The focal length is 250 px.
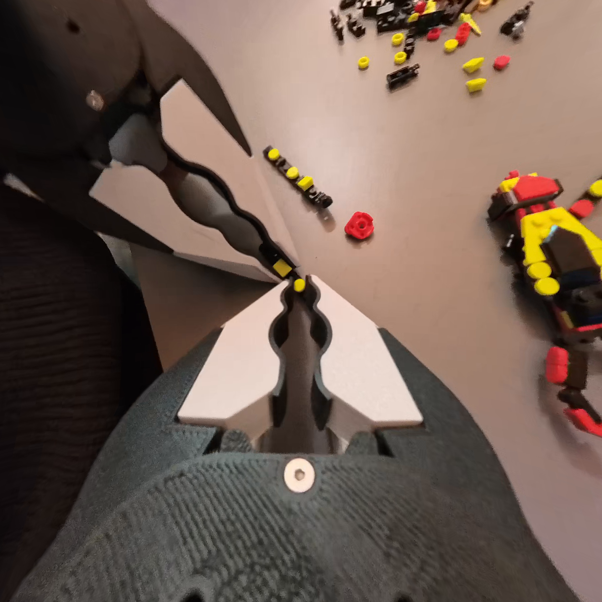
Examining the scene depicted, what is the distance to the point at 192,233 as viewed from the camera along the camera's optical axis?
12.9 centimetres

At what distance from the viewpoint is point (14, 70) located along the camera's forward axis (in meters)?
0.09

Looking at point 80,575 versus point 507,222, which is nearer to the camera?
point 80,575

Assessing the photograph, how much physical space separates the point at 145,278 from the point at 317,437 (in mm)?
166

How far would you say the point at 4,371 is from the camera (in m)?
0.13

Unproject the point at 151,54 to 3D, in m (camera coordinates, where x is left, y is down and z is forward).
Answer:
(0.062, -0.103, 0.105)

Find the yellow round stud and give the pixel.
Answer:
(299, 285)

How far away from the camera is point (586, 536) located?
10.5 centimetres

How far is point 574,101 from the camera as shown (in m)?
0.15

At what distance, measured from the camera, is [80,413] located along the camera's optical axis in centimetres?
13.7

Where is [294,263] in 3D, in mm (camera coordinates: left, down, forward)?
(4, -23, 154)

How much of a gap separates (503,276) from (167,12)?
1.376ft

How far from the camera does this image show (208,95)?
0.378 feet

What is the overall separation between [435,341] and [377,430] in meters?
0.09

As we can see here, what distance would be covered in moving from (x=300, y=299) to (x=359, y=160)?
0.11 m

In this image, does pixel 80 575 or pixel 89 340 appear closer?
pixel 80 575

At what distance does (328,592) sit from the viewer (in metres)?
0.04

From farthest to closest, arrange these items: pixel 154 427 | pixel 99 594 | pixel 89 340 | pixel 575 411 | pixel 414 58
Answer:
pixel 414 58
pixel 89 340
pixel 575 411
pixel 154 427
pixel 99 594
